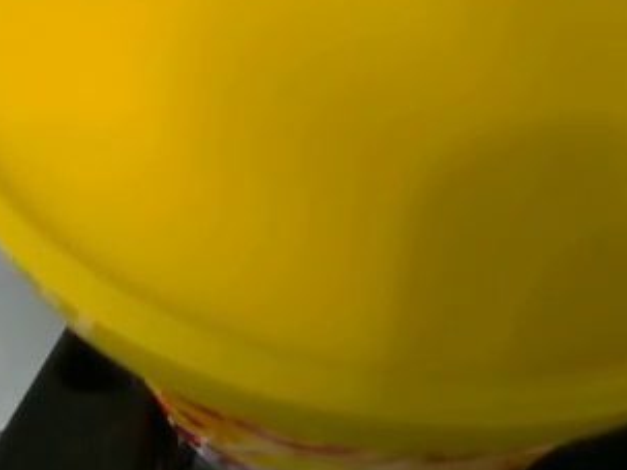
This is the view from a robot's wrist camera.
Work out how far the point at (40, 321) is from the camera's viewpoint. [cm] -> 126
Work out how far the point at (13, 392) is from the camera's viewpoint. [cm] -> 121
Work out how far the point at (19, 464) is from the camera's viewpoint. [cm] -> 7
